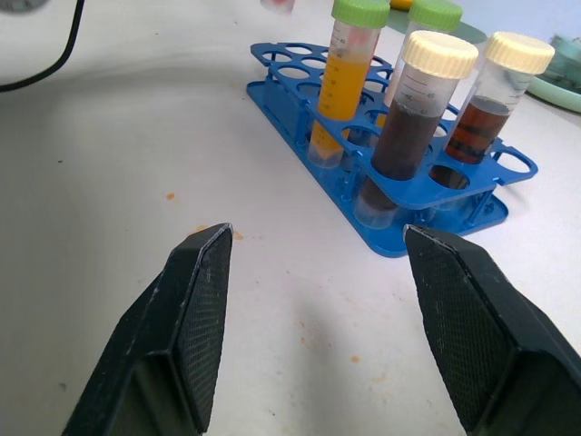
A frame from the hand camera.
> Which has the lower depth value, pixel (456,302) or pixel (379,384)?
pixel (456,302)
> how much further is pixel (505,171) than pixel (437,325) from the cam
5.9 inches
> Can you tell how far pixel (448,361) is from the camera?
3.0 inches
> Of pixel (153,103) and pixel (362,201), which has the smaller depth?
pixel (362,201)
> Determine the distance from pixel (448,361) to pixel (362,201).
6.1 inches
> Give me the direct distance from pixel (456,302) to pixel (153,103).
12.1 inches
